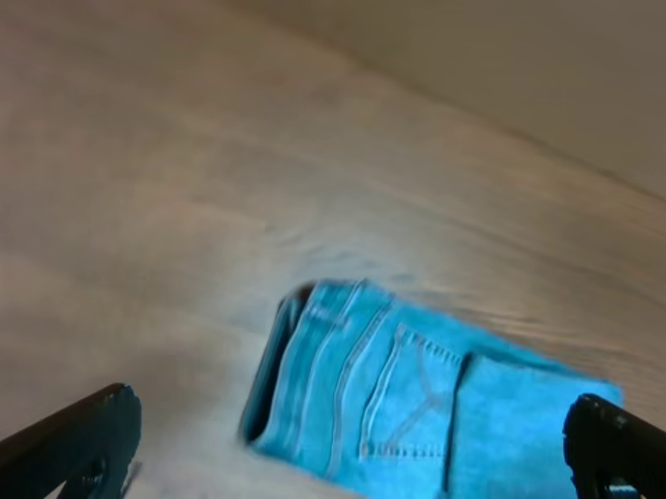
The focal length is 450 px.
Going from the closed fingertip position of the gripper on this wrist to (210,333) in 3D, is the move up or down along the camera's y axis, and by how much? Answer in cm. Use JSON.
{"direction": "down", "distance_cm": 5.4}

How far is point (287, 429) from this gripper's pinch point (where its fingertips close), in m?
0.402

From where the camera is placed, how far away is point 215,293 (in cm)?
49.0

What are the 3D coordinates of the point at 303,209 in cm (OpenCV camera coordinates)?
(-3.4, -4.6, 53.4)

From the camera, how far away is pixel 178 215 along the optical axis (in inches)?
19.54

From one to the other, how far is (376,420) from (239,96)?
405mm

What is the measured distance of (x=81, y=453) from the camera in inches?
3.09

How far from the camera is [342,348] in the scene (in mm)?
491

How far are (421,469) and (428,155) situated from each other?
0.383 m

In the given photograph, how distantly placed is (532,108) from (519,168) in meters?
0.087

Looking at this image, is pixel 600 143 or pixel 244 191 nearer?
pixel 244 191

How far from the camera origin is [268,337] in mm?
493

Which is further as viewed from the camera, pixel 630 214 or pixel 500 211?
pixel 630 214

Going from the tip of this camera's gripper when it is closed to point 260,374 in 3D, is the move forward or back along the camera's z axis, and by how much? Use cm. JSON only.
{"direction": "forward", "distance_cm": 38.8}

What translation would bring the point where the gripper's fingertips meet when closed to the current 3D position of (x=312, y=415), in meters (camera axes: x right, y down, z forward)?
(-0.025, 0.139, 0.377)

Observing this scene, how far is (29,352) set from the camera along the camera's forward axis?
435 mm

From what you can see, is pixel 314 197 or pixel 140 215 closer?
pixel 140 215

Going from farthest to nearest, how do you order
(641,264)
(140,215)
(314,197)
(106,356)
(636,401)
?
(641,264) > (636,401) > (314,197) > (140,215) > (106,356)

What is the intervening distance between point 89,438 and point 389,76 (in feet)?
1.953

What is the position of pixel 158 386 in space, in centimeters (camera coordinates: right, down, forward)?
(-17.3, 13.7, 45.7)

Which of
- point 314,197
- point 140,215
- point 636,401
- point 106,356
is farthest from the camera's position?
point 636,401

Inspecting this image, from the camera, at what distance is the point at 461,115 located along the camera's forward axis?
2.039 ft

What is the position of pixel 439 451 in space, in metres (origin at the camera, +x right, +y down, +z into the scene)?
(0.120, 0.228, 0.501)

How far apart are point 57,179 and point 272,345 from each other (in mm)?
280

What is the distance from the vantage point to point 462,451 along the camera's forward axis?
50.0 centimetres

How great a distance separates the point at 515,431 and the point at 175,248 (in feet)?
1.449

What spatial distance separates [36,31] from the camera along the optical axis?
499 millimetres
